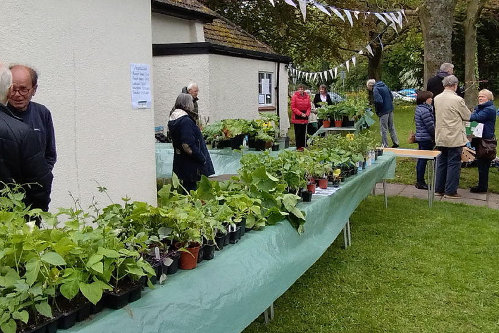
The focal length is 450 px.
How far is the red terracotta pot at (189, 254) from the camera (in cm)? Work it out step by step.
Edge pixels: (191, 242), (191, 269)
Actual span ~ 14.0 cm
Apparent span = 269 - 242 = 27 px
Distance from the camera = focal length * actual span / apparent span = 450 * 14.0 / 27 = 233.3 cm
